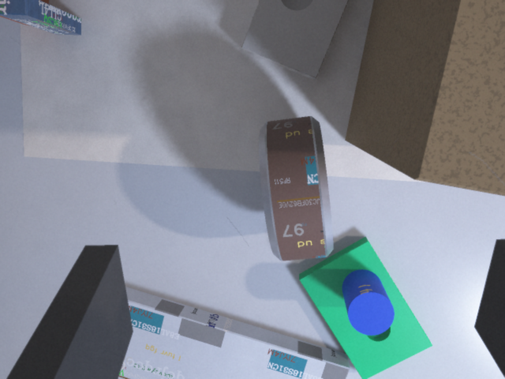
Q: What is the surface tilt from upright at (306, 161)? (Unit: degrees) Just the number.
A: 63
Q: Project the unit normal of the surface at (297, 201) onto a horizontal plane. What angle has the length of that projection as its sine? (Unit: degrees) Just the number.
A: 2
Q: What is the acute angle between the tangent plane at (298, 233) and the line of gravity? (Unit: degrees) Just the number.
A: 66
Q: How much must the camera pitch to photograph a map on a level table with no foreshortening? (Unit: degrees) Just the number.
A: 11
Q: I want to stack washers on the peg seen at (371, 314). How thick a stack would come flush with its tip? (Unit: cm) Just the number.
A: 4.2
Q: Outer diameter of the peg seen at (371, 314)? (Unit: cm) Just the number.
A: 2.7
